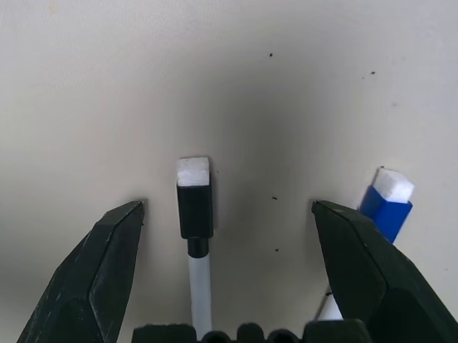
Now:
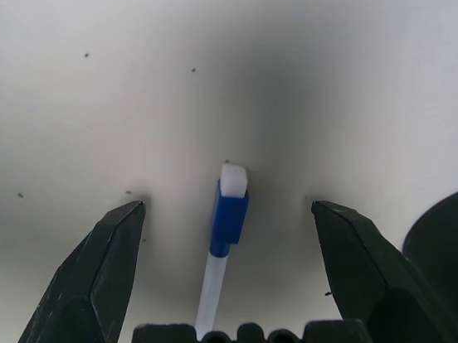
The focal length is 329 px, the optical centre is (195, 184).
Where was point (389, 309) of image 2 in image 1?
on the gripper
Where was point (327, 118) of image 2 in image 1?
out of view
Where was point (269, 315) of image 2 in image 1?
hidden
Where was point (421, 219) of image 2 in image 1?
out of view
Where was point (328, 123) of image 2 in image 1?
out of view
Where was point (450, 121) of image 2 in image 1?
out of view
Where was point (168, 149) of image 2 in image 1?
[333, 150]
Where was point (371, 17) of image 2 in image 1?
out of view
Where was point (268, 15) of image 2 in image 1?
out of view
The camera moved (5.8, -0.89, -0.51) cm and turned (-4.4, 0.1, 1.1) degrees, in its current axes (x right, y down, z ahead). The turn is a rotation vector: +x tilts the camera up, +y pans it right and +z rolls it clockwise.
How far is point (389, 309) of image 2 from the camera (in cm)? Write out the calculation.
Same point in image 1: it moves with the camera, so can't triangulate
Depth ≈ 7.8 cm
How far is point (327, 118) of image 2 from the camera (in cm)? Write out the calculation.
Same point in image 1: out of view, so can't triangulate
Depth ≈ 11.3 cm
